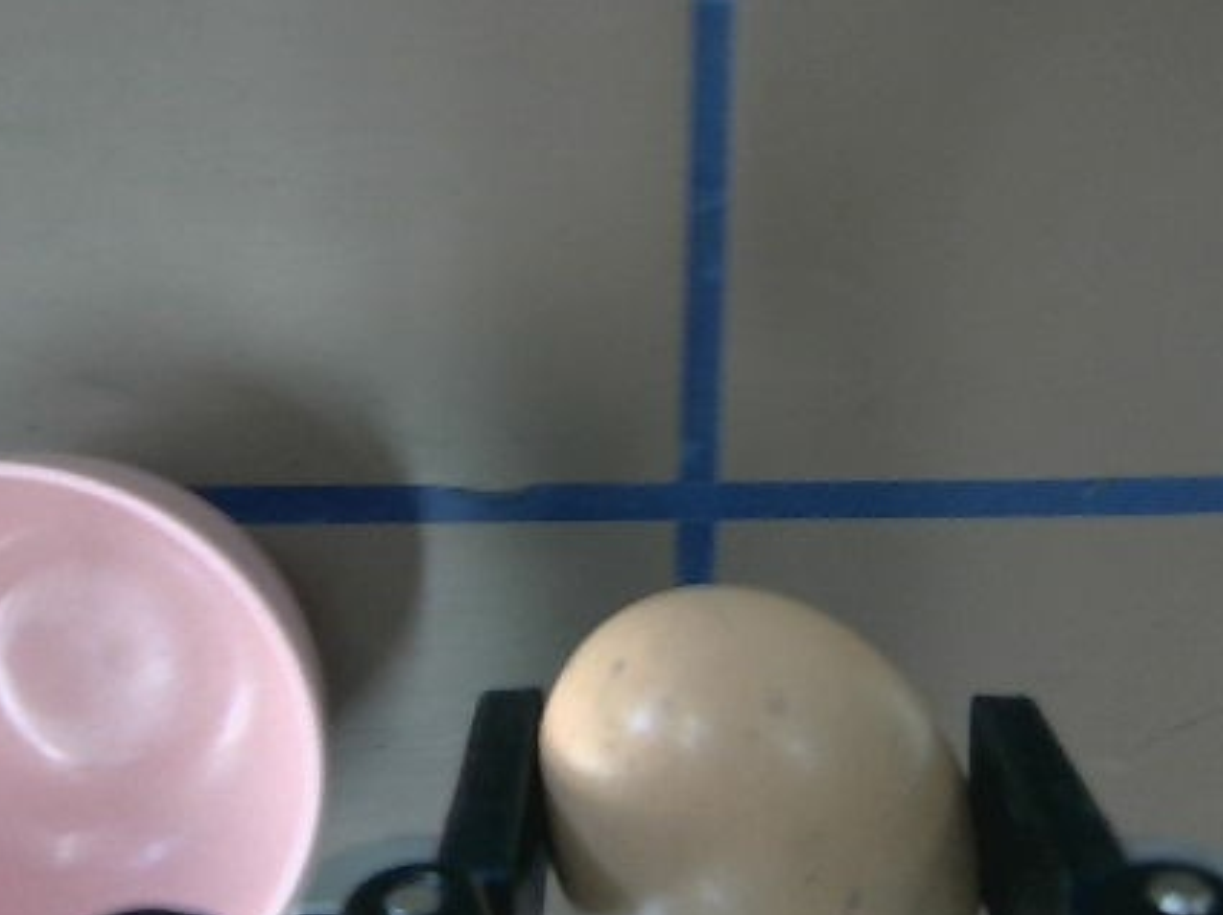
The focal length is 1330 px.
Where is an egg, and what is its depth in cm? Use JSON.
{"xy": [749, 784], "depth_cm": 13.1}
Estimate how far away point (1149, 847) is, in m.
0.346
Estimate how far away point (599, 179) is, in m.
0.309
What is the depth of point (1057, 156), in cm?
31.2
